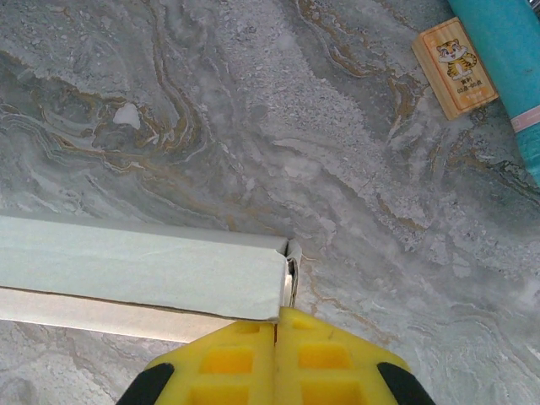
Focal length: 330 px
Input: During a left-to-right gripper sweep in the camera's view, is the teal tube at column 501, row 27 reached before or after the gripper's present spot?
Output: after
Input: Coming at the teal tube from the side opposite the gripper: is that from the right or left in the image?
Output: right
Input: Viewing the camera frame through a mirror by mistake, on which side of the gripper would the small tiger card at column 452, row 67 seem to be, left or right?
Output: left
